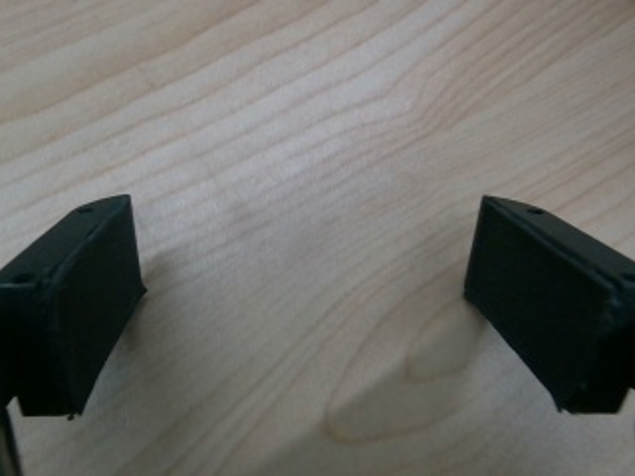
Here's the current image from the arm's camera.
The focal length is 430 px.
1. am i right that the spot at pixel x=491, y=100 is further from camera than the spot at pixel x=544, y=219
yes
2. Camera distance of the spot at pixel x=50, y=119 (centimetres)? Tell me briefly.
11.2 cm or so.
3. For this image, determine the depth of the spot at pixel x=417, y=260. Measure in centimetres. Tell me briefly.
Maybe 10.8 cm.
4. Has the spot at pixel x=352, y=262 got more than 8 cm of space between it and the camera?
yes
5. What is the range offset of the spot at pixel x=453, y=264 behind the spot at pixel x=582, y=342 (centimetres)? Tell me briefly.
Roughly 3.9 cm.
